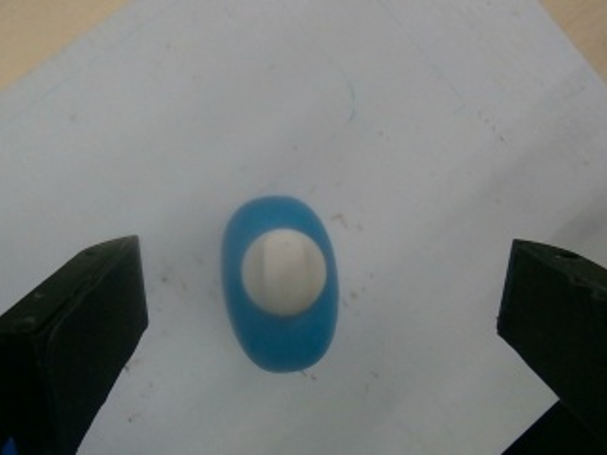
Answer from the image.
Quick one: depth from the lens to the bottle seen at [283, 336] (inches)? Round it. 7 in
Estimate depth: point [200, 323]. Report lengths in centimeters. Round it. 33 cm
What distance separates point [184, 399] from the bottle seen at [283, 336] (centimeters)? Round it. 20 cm
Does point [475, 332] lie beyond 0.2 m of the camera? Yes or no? yes
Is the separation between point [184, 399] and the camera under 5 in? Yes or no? no
